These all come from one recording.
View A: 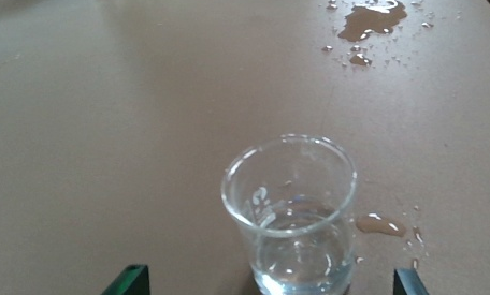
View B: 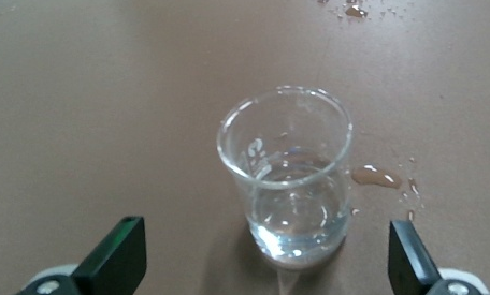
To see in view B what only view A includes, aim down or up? up
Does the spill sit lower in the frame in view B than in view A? no
